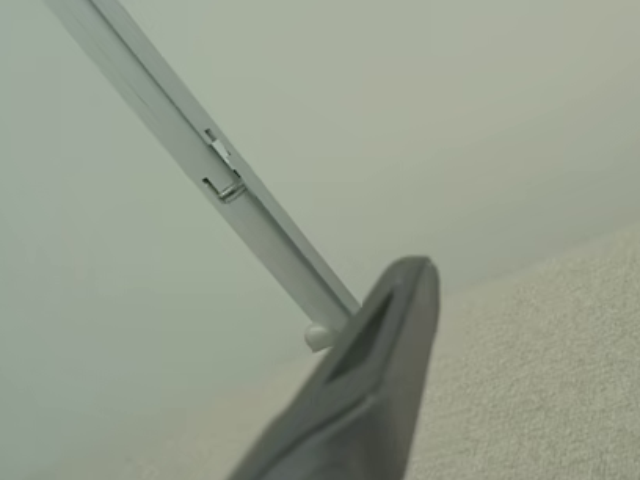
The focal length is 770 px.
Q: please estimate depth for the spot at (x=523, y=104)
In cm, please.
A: 66.7
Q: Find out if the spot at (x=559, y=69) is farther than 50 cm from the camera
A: Yes
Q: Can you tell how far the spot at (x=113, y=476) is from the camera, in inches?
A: 22.8
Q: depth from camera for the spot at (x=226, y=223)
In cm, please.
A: 88.0
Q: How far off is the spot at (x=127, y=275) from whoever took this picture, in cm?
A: 98.0
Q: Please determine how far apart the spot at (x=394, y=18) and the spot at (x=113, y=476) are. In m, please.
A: 0.409
